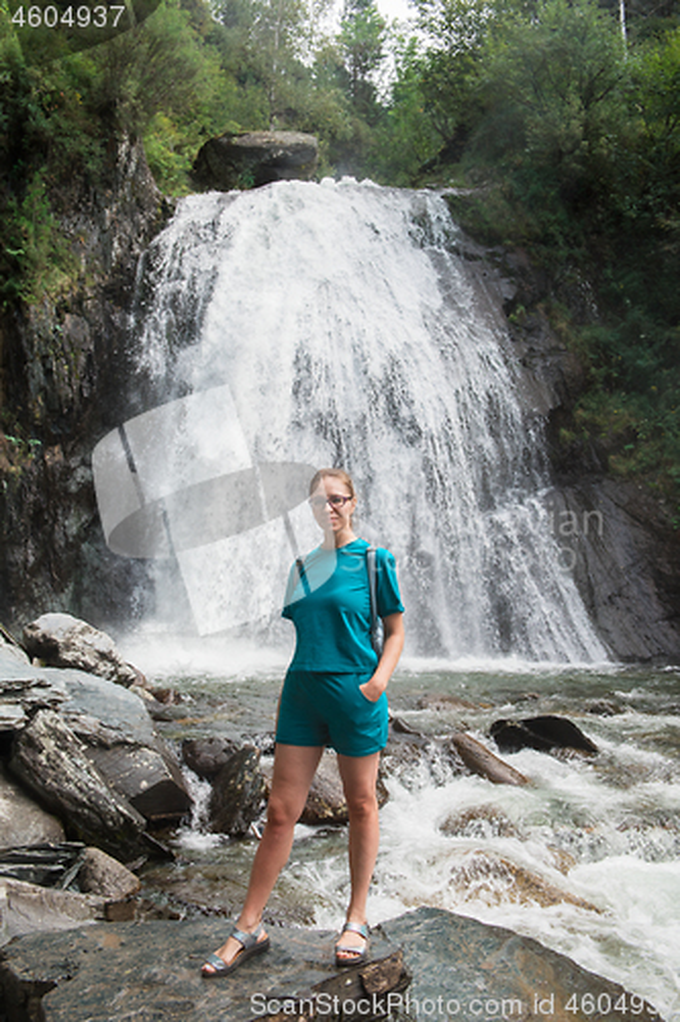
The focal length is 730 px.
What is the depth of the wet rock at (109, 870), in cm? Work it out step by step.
Edges: (79, 869), (140, 886)
Real size ≈ 32.2 cm
Size in the image = √((140 − 79)² + (886 − 869)²) = 63 px
Distance = focal length × real size ÷ size in the image = 730 × 32.2 ÷ 63 = 373.1 cm
